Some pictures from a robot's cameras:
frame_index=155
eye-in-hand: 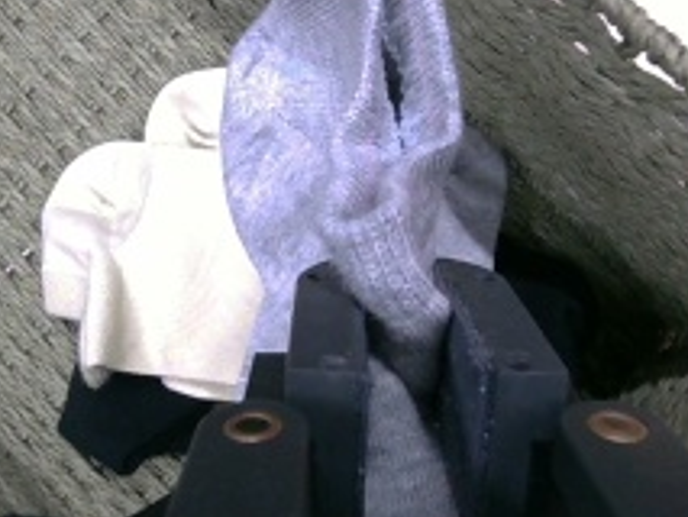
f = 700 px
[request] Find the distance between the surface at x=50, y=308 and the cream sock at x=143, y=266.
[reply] roughly 1.8 in
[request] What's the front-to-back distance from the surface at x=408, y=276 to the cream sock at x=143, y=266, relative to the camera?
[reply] roughly 5.6 in
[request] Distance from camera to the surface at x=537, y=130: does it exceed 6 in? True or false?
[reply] true
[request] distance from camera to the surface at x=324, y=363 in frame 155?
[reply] roughly 3.0 in
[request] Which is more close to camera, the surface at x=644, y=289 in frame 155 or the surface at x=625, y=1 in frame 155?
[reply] the surface at x=625, y=1 in frame 155
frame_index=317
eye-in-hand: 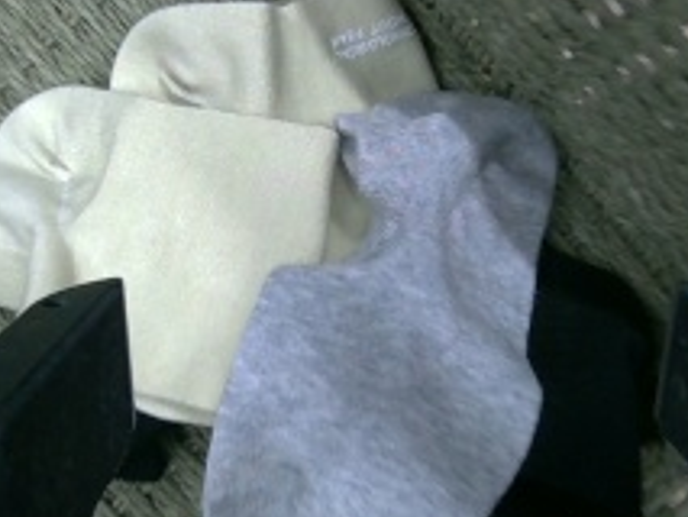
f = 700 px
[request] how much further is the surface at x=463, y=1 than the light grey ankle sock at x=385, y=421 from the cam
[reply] roughly 1.3 in
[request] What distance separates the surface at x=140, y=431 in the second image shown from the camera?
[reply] roughly 7.3 in
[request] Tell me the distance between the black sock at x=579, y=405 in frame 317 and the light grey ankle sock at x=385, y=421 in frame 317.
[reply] roughly 1.8 in
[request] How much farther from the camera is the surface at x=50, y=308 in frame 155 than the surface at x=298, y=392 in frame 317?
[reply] 3.4 in
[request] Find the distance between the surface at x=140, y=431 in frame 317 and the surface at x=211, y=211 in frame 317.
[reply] roughly 2.4 in
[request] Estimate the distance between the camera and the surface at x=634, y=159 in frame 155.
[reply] roughly 7.3 in
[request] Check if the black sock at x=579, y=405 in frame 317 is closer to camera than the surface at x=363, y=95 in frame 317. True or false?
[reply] true
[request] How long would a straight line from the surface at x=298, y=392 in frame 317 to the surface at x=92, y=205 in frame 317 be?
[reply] roughly 3.0 in
